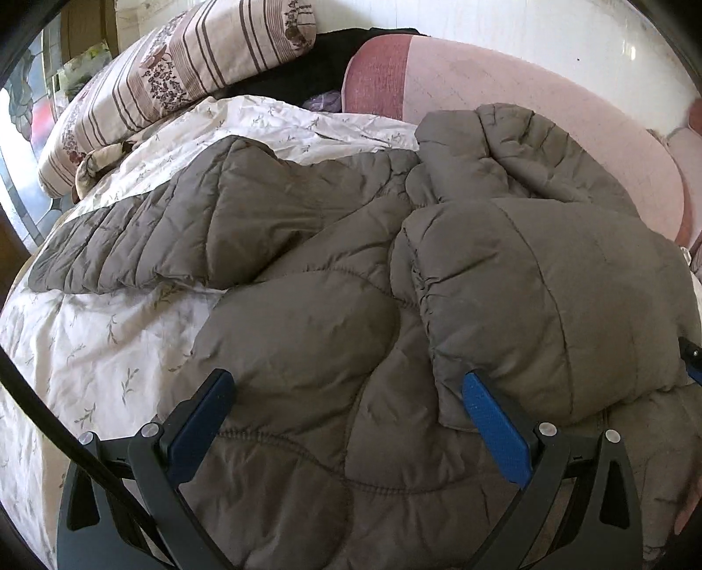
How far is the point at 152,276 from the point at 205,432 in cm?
12.0

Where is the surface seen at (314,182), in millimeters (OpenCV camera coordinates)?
(-29, -94, 214)

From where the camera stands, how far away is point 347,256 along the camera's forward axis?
0.540ft

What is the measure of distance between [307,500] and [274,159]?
0.242 meters

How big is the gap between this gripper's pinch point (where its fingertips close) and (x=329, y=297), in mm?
36

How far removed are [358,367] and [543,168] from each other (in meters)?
0.237

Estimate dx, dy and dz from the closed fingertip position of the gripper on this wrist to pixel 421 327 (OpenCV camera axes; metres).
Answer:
(0.038, -0.017, 0.006)

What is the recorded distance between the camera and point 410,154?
0.882 feet

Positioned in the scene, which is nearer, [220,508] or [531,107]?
[220,508]

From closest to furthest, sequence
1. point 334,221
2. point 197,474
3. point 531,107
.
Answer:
point 197,474
point 334,221
point 531,107

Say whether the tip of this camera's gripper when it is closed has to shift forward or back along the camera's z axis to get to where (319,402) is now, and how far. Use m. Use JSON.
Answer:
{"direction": "back", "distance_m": 0.020}

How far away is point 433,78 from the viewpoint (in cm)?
27.7

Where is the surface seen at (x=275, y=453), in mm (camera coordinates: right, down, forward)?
(-31, 67, 95)

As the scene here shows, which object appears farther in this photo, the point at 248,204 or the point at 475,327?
the point at 248,204

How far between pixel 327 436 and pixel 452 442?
0.055 metres

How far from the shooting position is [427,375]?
0.119 m

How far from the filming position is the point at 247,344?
0.125 m

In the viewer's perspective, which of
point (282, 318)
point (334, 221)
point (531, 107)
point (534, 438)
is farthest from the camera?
point (531, 107)

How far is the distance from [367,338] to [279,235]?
0.278 ft

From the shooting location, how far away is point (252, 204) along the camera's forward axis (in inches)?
6.50

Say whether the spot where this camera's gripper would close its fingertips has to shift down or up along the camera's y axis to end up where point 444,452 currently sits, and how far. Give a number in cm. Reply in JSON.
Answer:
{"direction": "down", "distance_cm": 3.4}

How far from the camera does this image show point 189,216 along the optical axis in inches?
6.22

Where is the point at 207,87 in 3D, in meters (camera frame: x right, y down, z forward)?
(-0.251, -0.364, 0.323)

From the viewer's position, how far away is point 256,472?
0.089 m

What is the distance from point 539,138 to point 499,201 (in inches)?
6.53

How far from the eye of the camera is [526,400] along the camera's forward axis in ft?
0.310

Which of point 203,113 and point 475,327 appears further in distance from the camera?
point 203,113
